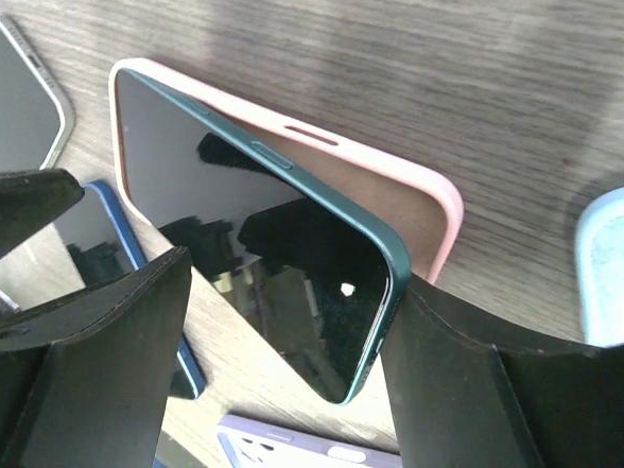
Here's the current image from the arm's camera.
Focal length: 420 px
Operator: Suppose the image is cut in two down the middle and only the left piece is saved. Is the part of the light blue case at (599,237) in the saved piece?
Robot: no
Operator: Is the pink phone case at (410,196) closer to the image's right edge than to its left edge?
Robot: yes
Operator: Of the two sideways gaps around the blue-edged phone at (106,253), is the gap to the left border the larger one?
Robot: no
